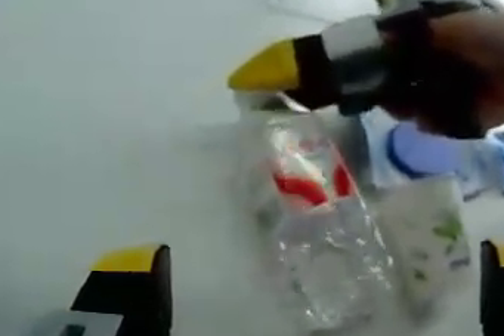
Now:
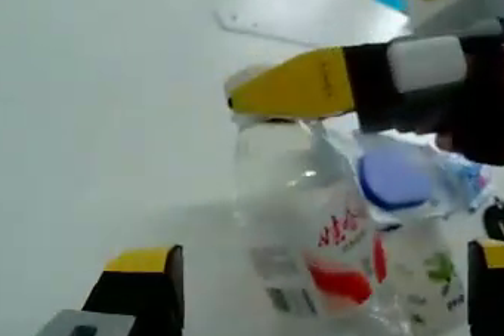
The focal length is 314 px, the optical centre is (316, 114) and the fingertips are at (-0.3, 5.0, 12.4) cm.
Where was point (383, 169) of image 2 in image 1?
[413, 142]
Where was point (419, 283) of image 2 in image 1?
[421, 237]
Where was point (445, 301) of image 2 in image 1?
[449, 260]
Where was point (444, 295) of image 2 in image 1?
[448, 253]
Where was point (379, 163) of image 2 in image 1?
[409, 136]
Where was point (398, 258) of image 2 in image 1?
[402, 211]
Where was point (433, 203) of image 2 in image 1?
[463, 178]
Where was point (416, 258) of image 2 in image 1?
[421, 212]
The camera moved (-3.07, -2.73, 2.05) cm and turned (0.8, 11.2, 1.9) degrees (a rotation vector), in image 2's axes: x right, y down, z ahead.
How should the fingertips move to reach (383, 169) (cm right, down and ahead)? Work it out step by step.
Match in image 1: (413, 142)
Lens distortion: small
Without the rotation = (413, 142) rotated by (-0.8, -11.2, -1.9) degrees = (350, 143)
Parallax in x = 350 - 383 = -33 px
Pixels from centre = 350 - 316 = 34 px
Depth = (focal length * move right - pixels from centre * move ahead) / parallax = (314 * (-3.07) - 34 * 2.05) / (-33) = (-963.98 - 69.7) / (-33) = -1033.68 / (-33) = 31.3 cm
Right of the camera ≈ 6.8 cm
Down from the camera ≈ 5.6 cm
From the fingertips = (right, down, depth) - fingertips = (6.8, 5.6, 31.3) - (-0.3, 5.0, 12.4) = (7.1, 0.6, 18.9) cm
Between the fingers? no
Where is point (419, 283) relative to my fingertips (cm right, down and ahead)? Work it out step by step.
Match in image 1: (421, 237)
Lens distortion: significant, but it mostly cancels in the depth
Without the rotation = (421, 237) rotated by (-0.8, -11.2, -1.9) degrees = (360, 234)
Parallax in x = 360 - 419 = -59 px
Pixels from centre = 360 - 316 = 44 px
Depth = (focal length * move right - pixels from centre * move ahead) / parallax = (314 * (-3.07) - 44 * 2.05) / (-59) = (-963.98 - 90.2) / (-59) = -1054.18 / (-59) = 17.9 cm
Right of the camera ≈ 6.7 cm
Down from the camera ≈ 11.2 cm
From the fingertips = (right, down, depth) - fingertips = (6.7, 11.2, 17.9) - (-0.3, 5.0, 12.4) = (7.0, 6.2, 5.5) cm
Between the fingers? no
